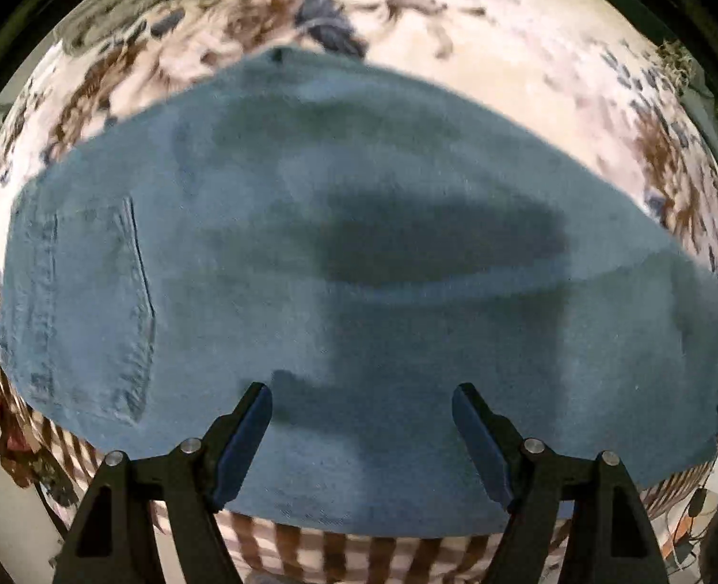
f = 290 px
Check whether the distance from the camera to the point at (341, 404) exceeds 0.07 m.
Yes.

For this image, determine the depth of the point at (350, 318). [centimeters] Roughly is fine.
The distance from the camera to the point at (350, 318) is 16 cm.

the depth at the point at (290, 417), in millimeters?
Looking through the camera, the point at (290, 417) is about 157 mm away.

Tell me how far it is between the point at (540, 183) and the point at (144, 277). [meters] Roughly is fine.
As the crow flies, the point at (540, 183) to the point at (144, 277) is 0.28 m.

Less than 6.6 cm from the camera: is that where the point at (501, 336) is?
No.

